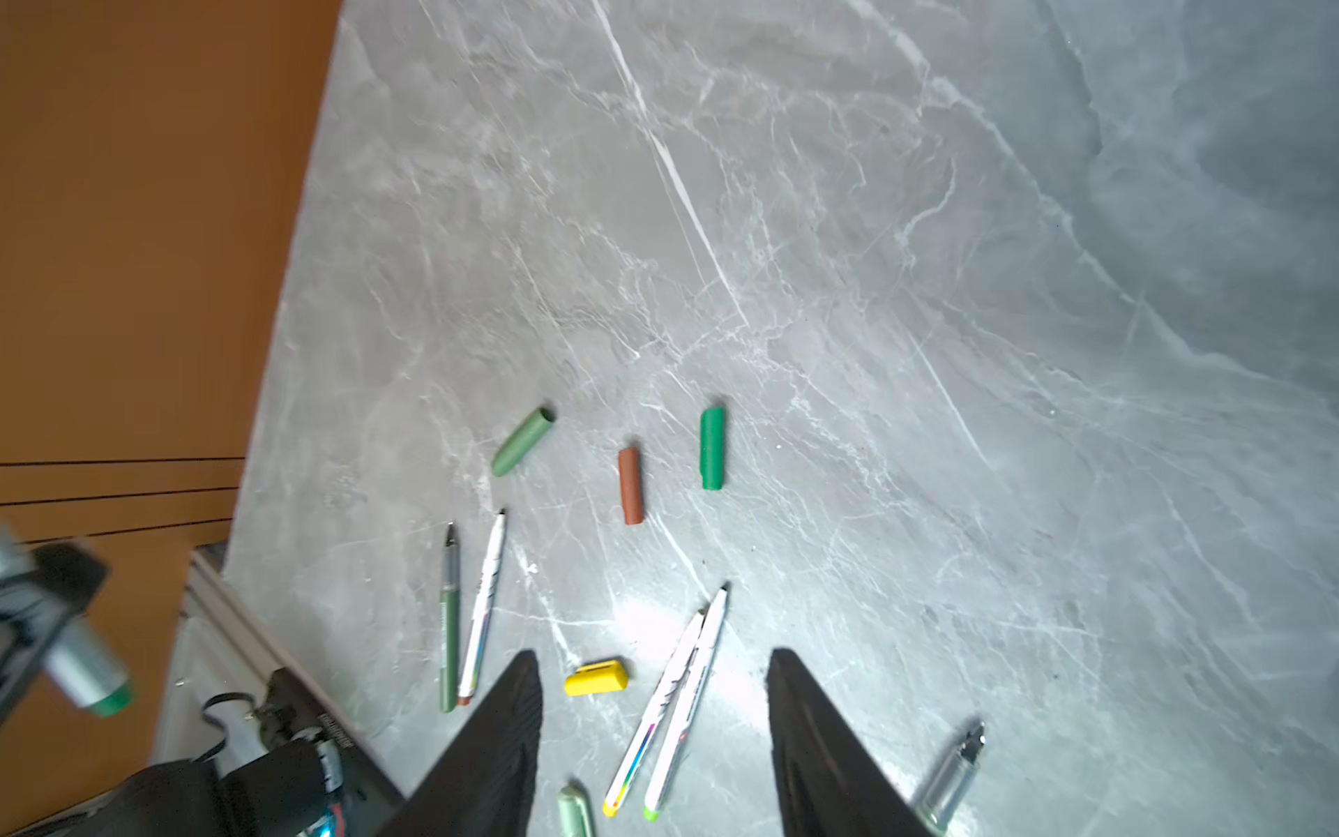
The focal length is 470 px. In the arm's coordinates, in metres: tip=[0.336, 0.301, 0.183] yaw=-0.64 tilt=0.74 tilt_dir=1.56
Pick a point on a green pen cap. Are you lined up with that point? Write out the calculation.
Green pen cap: pixel (527, 434)
Where the gripper would land if it went straight down: (802, 542)
Gap right in the image ≈ -0.173 m
Gap up in the image ≈ 0.056 m
Image right, in the arm's axes = (cos(yaw), sin(yaw)) = (cos(-0.64), sin(-0.64)) = (0.802, -0.597)
Image up, in the arm's axes = (-sin(yaw), cos(yaw)) = (0.597, 0.802)
Move = gap right · image right + gap up · image up = -0.173 · (0.802, -0.597) + 0.056 · (0.597, 0.802) = (-0.105, 0.148) m
New position = tip + move = (0.336, 0.301) + (-0.105, 0.148) = (0.231, 0.449) m
Distance to move = √((-0.105)² + 0.148²) = 0.181 m
Lined up (within 0.02 m)? 0.181 ≥ 0.02, so no
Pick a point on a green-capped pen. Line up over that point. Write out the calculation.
Green-capped pen: pixel (448, 545)
Where the gripper would land if it went straight down: (802, 542)
Gap right in the image ≈ -0.252 m
Gap up in the image ≈ -0.018 m
Image right, in the arm's axes = (cos(yaw), sin(yaw)) = (cos(-0.64), sin(-0.64)) = (0.802, -0.597)
Image up, in the arm's axes = (-sin(yaw), cos(yaw)) = (0.597, 0.802)
Move = gap right · image right + gap up · image up = -0.252 · (0.802, -0.597) + (-0.018) · (0.597, 0.802) = (-0.213, 0.136) m
New position = tip + move = (0.336, 0.301) + (-0.213, 0.136) = (0.123, 0.437) m
Distance to move = √((-0.213)² + 0.136²) = 0.253 m
Lined up already (within 0.02 m)? 0.253 ≥ 0.02, so no
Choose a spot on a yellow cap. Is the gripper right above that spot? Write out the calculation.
Yellow cap: pixel (597, 678)
Where the gripper would land if it went straight down: (802, 542)
Gap right in the image ≈ -0.120 m
Gap up in the image ≈ -0.080 m
Image right, in the arm's axes = (cos(yaw), sin(yaw)) = (cos(-0.64), sin(-0.64)) = (0.802, -0.597)
Image up, in the arm's axes = (-sin(yaw), cos(yaw)) = (0.597, 0.802)
Move = gap right · image right + gap up · image up = -0.120 · (0.802, -0.597) + (-0.080) · (0.597, 0.802) = (-0.144, 0.007) m
New position = tip + move = (0.336, 0.301) + (-0.144, 0.007) = (0.192, 0.308) m
Distance to move = √((-0.144)² + 0.007²) = 0.144 m
Lined up (within 0.02 m)? 0.144 ≥ 0.02, so no
